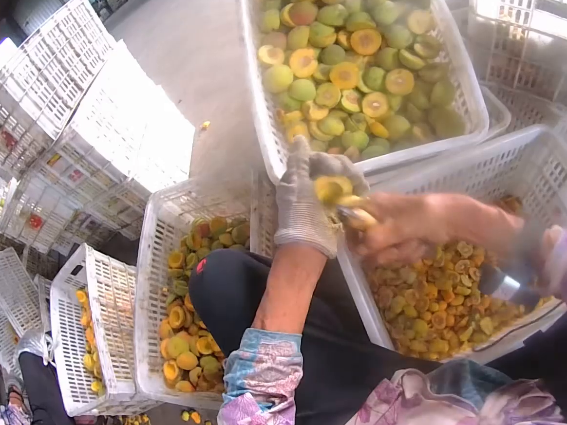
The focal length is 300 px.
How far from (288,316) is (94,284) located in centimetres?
75.5

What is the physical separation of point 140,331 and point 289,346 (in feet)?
1.613

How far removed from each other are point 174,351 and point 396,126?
686mm

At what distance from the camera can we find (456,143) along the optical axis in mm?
382

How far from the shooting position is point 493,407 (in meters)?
0.214

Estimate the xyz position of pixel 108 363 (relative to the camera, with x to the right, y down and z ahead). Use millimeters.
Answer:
(-503, 382, 638)

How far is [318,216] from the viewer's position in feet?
1.028

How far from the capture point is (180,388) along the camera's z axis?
1.981 ft

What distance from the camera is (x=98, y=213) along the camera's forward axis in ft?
3.364

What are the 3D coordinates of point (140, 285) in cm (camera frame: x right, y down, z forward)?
(-36.4, 16.9, 67.0)

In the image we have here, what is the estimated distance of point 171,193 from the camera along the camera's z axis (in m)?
0.754

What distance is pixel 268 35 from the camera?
1.644 feet

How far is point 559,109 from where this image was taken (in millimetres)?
412

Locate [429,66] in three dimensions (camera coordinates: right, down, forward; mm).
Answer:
(234, -258, 425)

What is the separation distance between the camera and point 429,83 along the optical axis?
1.420ft
